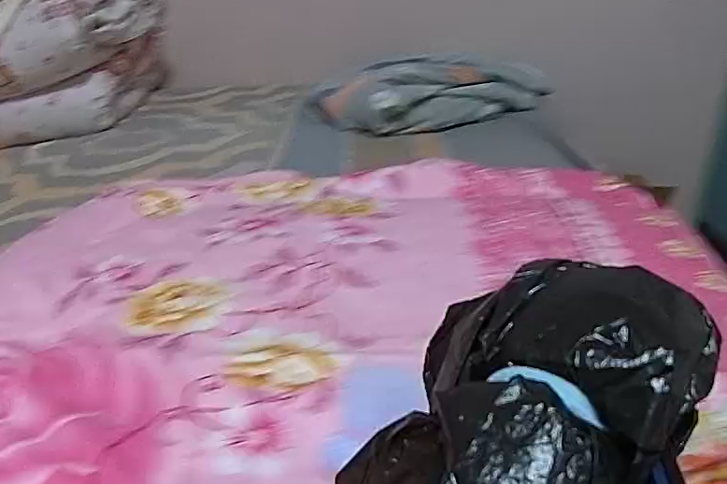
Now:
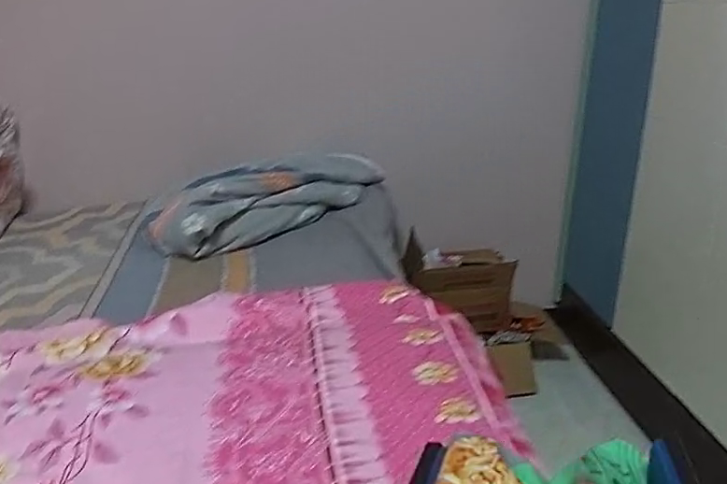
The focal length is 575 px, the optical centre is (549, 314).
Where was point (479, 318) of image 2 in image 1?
hidden
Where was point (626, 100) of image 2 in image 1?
out of view
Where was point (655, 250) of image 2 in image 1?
out of view
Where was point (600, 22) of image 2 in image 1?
out of view
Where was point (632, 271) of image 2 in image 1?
out of view
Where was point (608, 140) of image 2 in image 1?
out of view
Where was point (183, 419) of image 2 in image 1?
[441, 256]
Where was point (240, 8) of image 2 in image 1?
out of view
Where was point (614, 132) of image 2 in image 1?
out of view
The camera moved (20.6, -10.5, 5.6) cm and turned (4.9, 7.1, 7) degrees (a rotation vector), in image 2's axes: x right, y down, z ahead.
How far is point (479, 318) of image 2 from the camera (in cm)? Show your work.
In image 1: hidden, so can't triangulate
Depth ≈ 165.3 cm
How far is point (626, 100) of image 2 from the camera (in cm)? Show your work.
In image 1: out of view, so can't triangulate
Depth ≈ 151.3 cm
